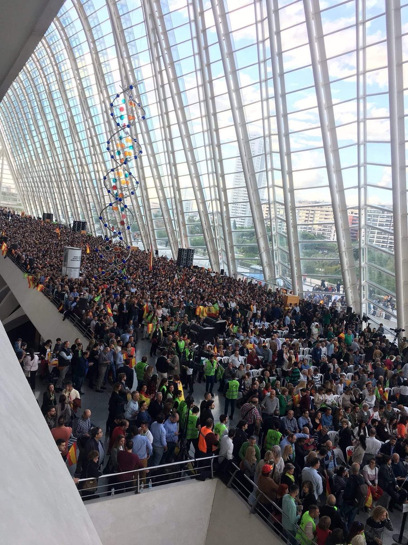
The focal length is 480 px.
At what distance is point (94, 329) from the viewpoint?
1346cm

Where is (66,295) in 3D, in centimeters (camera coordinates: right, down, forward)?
(-488, 81, 1700)

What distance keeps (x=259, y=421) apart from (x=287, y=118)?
16.0m

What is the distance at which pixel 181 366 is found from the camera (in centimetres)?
1174

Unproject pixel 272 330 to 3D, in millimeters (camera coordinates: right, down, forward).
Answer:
(2343, 1971, 16344)

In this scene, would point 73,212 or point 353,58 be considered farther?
point 73,212

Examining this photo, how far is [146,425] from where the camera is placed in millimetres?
7402

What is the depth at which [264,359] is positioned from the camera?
1320 cm

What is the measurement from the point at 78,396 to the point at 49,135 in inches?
1997

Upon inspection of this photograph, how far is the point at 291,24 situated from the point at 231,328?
41.7 feet

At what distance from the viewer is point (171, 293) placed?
19578mm

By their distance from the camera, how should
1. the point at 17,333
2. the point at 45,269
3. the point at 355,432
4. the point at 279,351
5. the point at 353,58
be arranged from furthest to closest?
the point at 17,333 > the point at 45,269 > the point at 353,58 > the point at 279,351 > the point at 355,432

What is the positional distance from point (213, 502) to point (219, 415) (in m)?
2.54

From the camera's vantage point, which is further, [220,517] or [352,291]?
[352,291]

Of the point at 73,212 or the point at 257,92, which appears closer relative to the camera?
the point at 257,92

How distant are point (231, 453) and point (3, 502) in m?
6.55

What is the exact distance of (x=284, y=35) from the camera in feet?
65.4

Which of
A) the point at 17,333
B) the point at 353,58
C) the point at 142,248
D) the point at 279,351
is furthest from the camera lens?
the point at 142,248

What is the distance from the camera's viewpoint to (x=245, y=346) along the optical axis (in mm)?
13828

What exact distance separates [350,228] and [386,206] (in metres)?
2.31

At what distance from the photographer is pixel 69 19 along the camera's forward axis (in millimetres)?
35000

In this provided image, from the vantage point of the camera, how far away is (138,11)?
89.3 ft

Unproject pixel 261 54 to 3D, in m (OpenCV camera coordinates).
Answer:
(2.60, -9.77, 21.55)
